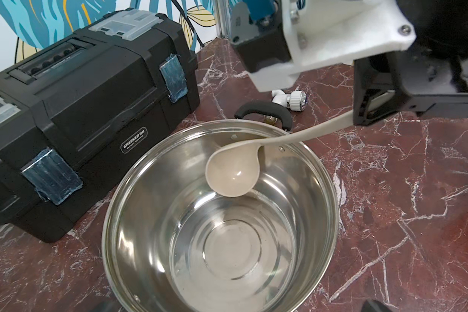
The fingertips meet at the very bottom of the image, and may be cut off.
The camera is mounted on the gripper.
To center on the shiny stainless steel pot seen at (214, 263), the arm must translate left.
To center on the black pot handle seen at (265, 107), the arm must translate right.
Looking down the gripper's axis, the fingertips are behind the black pot handle seen at (265, 107) by 306 millimeters.
Moving straight along its axis, the tool tip reaches the level of the spoon seen at (232, 167) after 281 millimeters.
The lateral shift required before the jaws line up with the spoon seen at (232, 167) is 9 millimeters left.
